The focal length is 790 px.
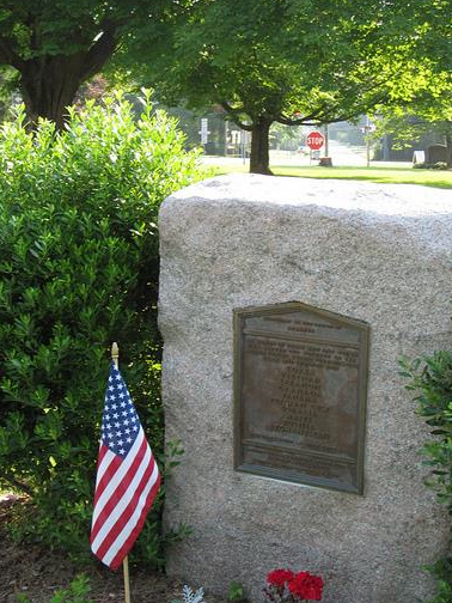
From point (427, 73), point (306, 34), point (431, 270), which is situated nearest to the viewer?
point (431, 270)

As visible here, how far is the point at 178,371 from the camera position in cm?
432

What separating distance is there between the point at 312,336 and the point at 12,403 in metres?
1.83

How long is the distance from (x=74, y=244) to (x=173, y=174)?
3.11ft

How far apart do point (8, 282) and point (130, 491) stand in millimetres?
1376

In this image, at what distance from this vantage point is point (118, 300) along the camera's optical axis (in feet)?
14.5

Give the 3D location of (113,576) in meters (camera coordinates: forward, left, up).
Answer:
(4.53, 0.65, -1.57)

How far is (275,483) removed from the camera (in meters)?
4.13

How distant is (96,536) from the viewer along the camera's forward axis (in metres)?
3.68

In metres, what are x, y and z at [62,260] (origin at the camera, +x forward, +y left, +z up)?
(4.27, 0.87, 0.22)

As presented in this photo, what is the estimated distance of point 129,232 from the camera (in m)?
4.71

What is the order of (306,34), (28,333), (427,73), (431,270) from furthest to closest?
1. (427,73)
2. (306,34)
3. (28,333)
4. (431,270)

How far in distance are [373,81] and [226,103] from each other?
5155 millimetres

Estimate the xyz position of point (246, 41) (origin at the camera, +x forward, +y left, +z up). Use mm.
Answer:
(18170, -479, 5927)

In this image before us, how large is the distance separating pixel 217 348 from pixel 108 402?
78cm

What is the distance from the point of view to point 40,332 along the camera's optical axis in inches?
174

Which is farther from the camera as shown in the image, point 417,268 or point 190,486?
point 190,486

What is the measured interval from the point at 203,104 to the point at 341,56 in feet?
26.5

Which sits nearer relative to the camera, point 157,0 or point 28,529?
point 28,529

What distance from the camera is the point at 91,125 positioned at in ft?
16.9

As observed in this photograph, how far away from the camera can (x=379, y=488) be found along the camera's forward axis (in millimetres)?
3838

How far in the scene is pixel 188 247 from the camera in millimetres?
4154

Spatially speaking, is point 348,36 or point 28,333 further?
point 348,36
